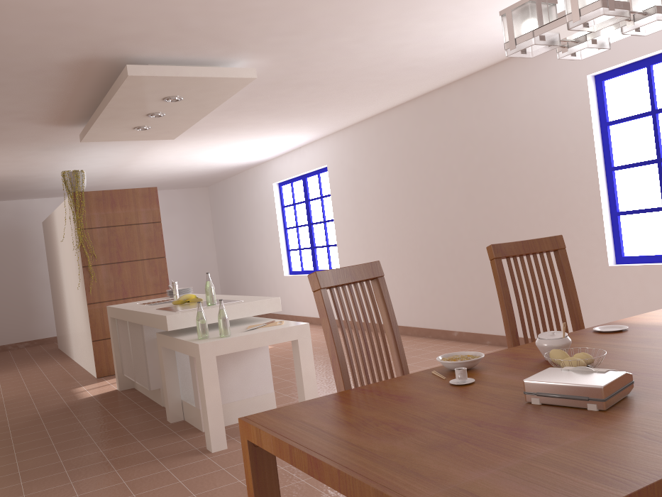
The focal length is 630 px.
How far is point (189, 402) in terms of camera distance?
4325 millimetres

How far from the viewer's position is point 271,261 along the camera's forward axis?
33.0 feet

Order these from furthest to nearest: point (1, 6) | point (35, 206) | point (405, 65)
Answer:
point (35, 206) > point (405, 65) > point (1, 6)

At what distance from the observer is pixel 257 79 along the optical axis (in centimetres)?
502

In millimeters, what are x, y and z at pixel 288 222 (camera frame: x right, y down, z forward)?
(-663, -403, 9789)

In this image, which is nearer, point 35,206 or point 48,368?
point 48,368

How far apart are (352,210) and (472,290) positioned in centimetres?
221

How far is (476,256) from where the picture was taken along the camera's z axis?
19.6 feet

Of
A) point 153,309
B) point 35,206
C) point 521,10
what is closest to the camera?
point 521,10

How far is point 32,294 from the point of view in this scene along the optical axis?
10652 mm

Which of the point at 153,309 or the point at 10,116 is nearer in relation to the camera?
the point at 153,309

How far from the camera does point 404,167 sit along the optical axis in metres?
6.78

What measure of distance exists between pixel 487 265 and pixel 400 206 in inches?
55.2

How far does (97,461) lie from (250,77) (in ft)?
8.92

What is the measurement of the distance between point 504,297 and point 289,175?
703cm

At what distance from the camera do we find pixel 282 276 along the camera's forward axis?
9.78m

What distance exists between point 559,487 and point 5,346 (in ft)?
36.6

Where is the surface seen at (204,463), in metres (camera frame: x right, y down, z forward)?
(-0.71, 1.20, 3.49)

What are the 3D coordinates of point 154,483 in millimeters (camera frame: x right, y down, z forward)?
(-928, 1232, 3280)

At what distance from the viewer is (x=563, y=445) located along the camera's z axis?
43.9 inches

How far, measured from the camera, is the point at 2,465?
3.91 meters

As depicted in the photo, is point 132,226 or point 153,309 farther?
point 132,226

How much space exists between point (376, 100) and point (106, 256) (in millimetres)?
3321
